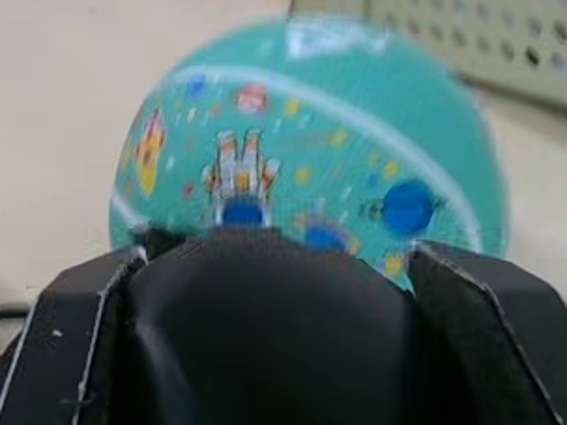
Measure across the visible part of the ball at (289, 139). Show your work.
Physical span ~ 14.9 cm
Edge pixels: (135, 118), (499, 168)
Apparent span = sqrt((499 - 135)**2 + (168 - 118)**2) = 367 px
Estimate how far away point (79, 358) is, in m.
0.067
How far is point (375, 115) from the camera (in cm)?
26.7
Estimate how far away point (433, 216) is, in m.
0.267
